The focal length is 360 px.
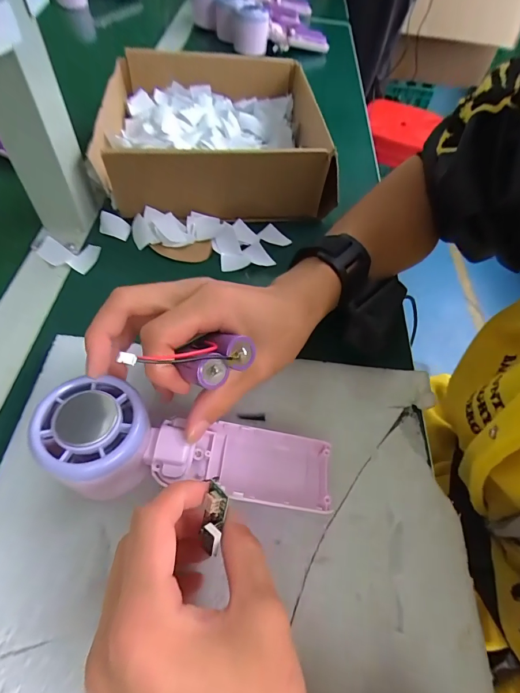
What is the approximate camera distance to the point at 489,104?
0.25m

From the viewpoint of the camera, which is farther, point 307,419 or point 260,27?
point 260,27

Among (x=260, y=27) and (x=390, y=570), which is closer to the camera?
(x=390, y=570)

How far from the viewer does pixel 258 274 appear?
0.34 meters

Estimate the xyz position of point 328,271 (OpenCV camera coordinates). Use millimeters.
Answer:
(50, -54, 262)

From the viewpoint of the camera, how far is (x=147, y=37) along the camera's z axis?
838mm

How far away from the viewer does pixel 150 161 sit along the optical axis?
0.30 metres

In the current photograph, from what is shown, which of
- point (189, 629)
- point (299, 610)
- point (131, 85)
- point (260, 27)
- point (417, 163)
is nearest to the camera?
point (189, 629)

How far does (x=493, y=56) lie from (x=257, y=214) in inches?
82.83

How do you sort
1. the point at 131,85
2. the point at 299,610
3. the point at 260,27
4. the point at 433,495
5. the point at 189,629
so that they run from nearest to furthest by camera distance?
the point at 189,629 → the point at 299,610 → the point at 433,495 → the point at 131,85 → the point at 260,27

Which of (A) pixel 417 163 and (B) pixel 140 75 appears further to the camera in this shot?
(B) pixel 140 75

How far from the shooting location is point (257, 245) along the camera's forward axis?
0.35m

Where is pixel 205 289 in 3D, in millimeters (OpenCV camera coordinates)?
(-29, -31, 197)

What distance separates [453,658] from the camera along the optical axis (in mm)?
189

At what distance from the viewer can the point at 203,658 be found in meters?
0.12

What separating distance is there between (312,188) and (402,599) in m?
0.33

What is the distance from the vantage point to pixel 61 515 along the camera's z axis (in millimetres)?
207

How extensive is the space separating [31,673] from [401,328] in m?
0.30

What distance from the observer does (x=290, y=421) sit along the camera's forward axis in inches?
10.14

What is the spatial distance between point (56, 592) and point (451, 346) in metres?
1.24

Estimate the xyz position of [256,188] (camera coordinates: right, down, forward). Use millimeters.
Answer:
(-3, -149, 342)

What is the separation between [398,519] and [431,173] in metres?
0.26

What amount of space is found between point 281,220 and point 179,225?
10.5 cm
